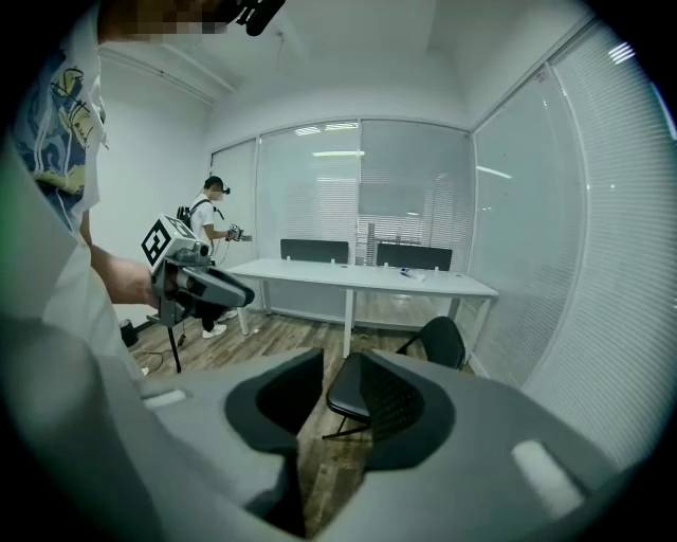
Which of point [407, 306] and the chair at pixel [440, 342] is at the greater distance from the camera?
point [407, 306]
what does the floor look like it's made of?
it looks like wood or wood-style planks.
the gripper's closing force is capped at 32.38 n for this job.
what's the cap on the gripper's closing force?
the closing force is capped at 32.38 n.
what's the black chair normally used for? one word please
sitting
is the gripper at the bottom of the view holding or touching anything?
no, its jaws are open and it doesn't seem to be holding anything.
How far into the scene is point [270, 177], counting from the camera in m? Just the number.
1.7
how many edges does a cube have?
twelve edges
